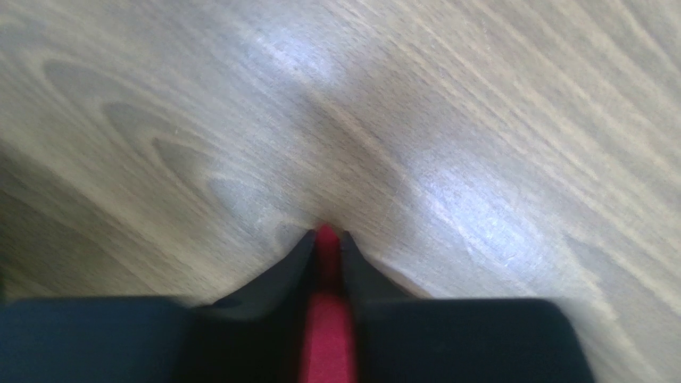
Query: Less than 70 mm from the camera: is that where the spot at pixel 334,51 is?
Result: No.
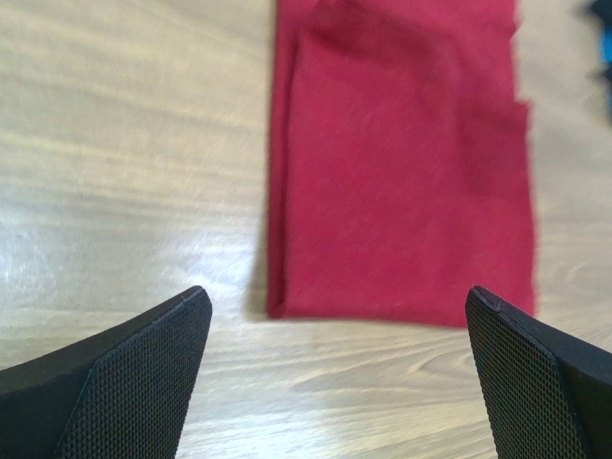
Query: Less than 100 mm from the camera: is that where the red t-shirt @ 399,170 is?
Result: No.
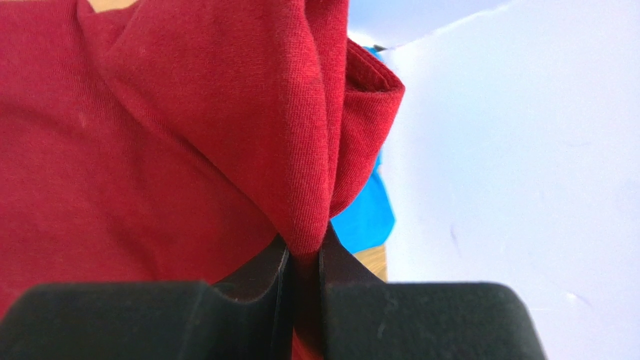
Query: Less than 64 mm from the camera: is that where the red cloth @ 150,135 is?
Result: No.
